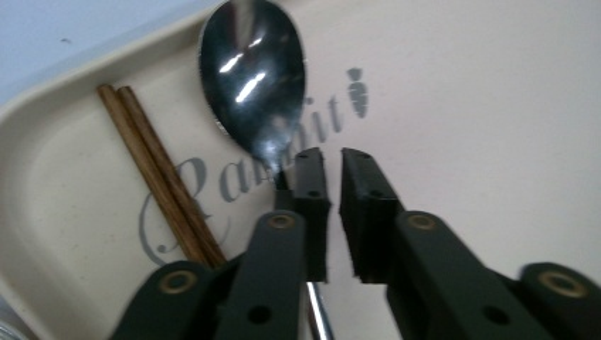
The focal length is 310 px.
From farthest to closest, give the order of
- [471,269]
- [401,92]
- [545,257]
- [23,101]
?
[545,257] > [401,92] > [23,101] > [471,269]

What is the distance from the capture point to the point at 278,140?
0.348 feet

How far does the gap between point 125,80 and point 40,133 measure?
28mm

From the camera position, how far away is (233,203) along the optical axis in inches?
4.26

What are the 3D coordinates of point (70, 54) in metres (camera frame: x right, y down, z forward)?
(-0.072, -0.036, 0.096)

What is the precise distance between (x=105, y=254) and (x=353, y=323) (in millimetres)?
94

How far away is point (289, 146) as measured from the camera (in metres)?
0.113

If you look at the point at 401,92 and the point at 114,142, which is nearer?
the point at 114,142

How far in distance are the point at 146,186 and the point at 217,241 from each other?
30mm

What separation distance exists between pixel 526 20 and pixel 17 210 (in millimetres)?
226

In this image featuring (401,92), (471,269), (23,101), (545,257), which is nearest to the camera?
(471,269)

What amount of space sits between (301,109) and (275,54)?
20mm

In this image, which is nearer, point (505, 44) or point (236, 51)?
point (236, 51)

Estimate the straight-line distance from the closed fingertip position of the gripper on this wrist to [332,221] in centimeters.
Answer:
1.7

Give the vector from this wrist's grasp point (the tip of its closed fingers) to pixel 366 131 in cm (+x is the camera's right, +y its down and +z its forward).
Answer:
(1.7, -1.8, 1.4)

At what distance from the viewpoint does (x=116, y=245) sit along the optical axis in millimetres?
96

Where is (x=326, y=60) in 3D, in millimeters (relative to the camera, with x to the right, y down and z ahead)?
(10, -43, 120)

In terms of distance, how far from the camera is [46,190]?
0.090 m

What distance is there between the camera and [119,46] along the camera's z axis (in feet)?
0.328

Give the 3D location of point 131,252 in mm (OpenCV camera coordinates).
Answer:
(-54, 26, 98)

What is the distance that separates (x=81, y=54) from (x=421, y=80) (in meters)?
0.128

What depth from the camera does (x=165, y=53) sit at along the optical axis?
97 mm

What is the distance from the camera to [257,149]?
106 mm

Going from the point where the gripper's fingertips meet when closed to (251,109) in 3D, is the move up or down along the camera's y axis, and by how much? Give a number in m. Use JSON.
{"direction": "up", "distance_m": 0.022}

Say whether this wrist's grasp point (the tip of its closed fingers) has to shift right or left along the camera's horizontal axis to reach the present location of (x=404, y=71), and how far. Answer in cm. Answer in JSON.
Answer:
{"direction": "right", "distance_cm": 3.5}

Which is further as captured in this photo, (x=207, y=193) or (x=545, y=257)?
(x=545, y=257)

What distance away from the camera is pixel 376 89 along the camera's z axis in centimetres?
12.7
